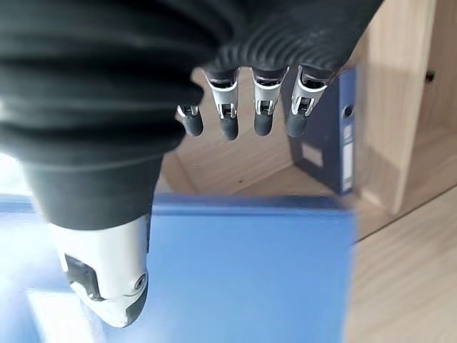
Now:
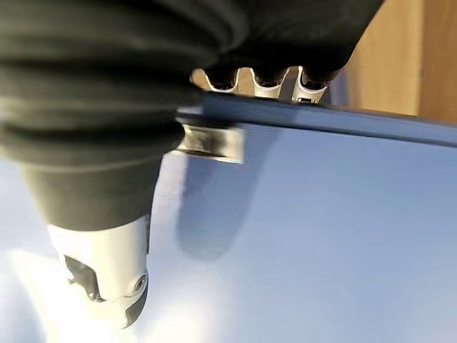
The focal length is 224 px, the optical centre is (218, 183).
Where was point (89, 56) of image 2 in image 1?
on the gripper
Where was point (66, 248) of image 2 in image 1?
on the gripper
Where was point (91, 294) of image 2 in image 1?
on the gripper
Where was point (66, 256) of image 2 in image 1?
on the gripper
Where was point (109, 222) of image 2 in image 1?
on the gripper
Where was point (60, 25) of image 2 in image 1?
on the gripper
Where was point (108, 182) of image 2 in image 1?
on the gripper
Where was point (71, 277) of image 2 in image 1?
on the gripper
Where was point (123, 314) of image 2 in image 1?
on the gripper
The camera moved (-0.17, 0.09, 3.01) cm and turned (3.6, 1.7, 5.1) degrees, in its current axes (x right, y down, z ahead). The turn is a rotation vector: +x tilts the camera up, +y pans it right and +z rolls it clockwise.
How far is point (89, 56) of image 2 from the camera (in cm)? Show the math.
Match in image 1: it moves with the camera, so can't triangulate
Estimated depth ≈ 4.2 cm
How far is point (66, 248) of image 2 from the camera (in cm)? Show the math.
Match in image 1: it moves with the camera, so can't triangulate
Estimated depth ≈ 6.9 cm
